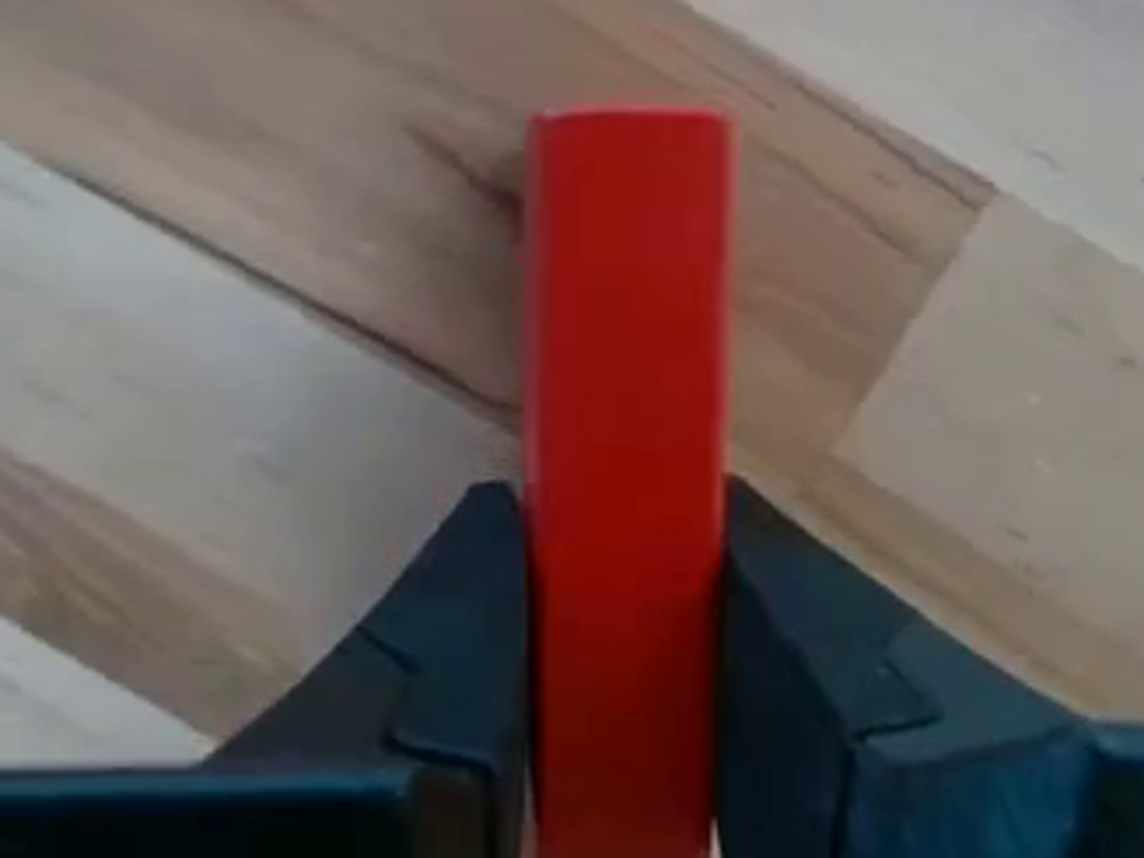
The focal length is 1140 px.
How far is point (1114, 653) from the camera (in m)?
0.11
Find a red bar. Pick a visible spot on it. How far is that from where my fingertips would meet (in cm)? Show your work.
Where the fingertips would meet: at (594, 530), depth ≈ 10.9 cm
Red bar: at (627, 162), depth ≈ 8.5 cm
Ahead = object depth − fingertip depth = 8.5 − 10.9 = -2.4 cm
Right of the fingertips ≈ 0.0 cm
Down from the fingertips ≈ -3.2 cm
Distance = √(ahead² + right² + down²) = √((-2.4)² + 0.0² + (-3.2)²) = 4.0 cm
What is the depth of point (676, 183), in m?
0.09
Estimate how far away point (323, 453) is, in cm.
11.4
